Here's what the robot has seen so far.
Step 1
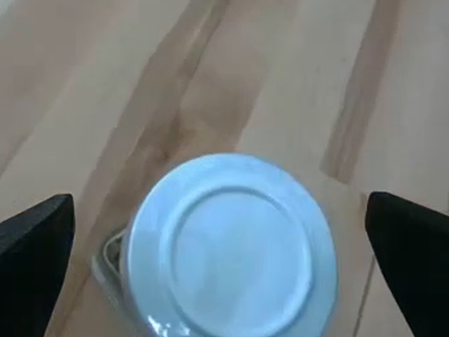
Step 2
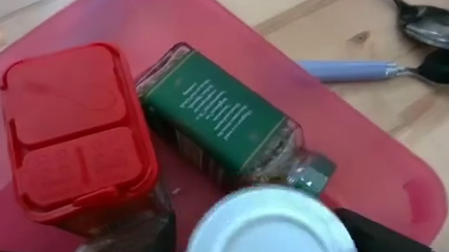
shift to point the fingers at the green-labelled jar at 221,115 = left: 12mm, up: 22mm
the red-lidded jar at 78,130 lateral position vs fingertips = left: 60mm
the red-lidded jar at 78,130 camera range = 114mm
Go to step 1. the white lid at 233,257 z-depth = 83mm
